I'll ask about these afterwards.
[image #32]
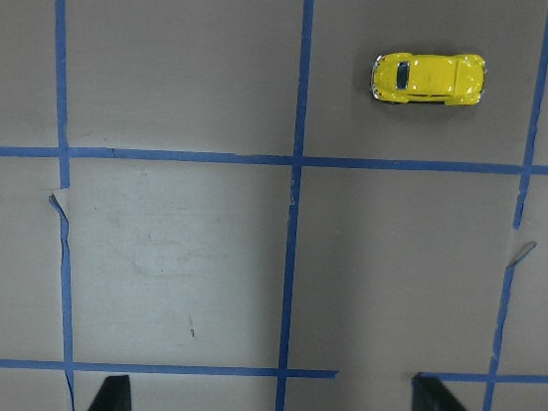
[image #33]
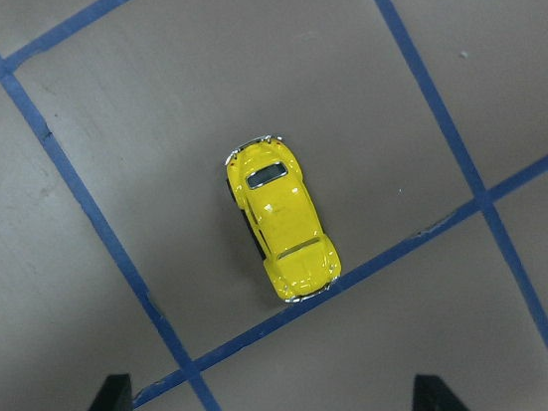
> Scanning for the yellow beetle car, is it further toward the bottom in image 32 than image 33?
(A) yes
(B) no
B
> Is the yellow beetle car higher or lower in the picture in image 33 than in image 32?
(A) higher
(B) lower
B
